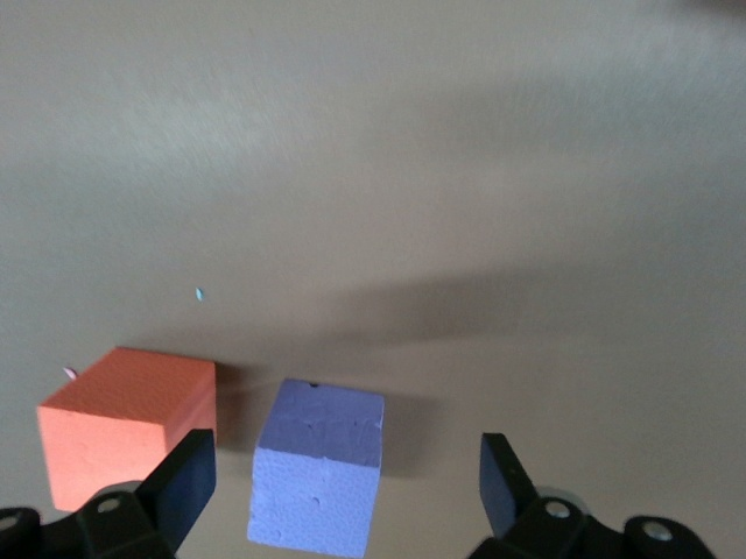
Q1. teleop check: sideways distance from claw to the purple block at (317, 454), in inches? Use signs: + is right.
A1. -0.7

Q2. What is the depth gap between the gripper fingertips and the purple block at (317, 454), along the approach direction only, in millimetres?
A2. 44

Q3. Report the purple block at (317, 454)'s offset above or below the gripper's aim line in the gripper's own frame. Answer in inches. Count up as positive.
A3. -0.8

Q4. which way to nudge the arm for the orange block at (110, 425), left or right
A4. left

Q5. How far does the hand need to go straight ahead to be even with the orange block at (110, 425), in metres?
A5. 0.043

